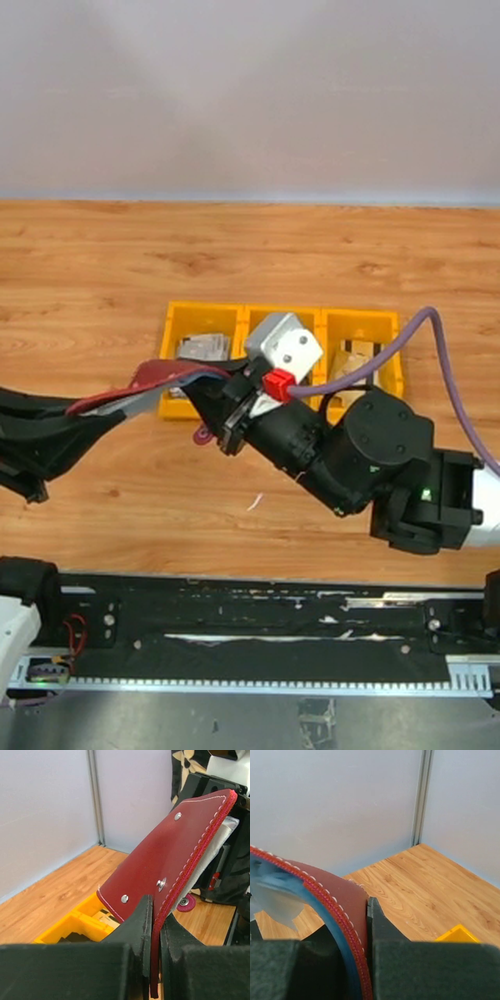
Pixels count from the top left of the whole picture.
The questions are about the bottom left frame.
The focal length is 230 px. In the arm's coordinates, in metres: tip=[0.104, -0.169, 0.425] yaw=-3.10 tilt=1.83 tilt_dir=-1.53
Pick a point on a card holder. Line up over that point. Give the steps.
Card holder: pixel (167, 853)
Where the gripper would land: (156, 905)
Error right in the picture ≈ 0.006 m
Error up in the picture ≈ 0.013 m
Picture right, in the arm's axes = (cos(yaw), sin(yaw)) = (cos(-3.10), sin(-3.10)) = (-0.999, -0.042)
Picture up, in the arm's axes = (-sin(yaw), cos(yaw)) = (0.042, -0.999)
Move = error right × picture right + error up × picture up = 0.006 × (-0.999, -0.042) + 0.013 × (0.042, -0.999) = (-0.005, -0.013) m
New position = tip + move = (0.104, -0.169) + (-0.005, -0.013) = (0.099, -0.182) m
Distance to move = √((-0.005)² + (-0.013)²) = 0.014 m
Lined up before the move (within 0.02 m)? 0.014 < 0.02, so yes
